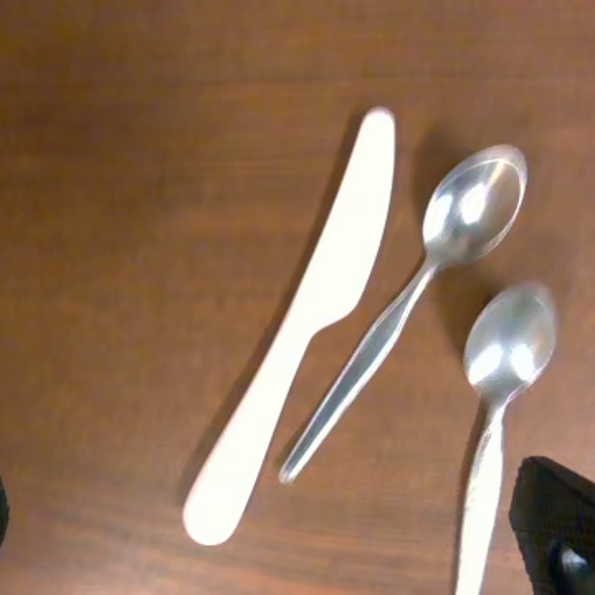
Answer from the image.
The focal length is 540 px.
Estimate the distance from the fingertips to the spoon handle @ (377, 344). About 4.6 in from the spoon handle @ (377, 344).
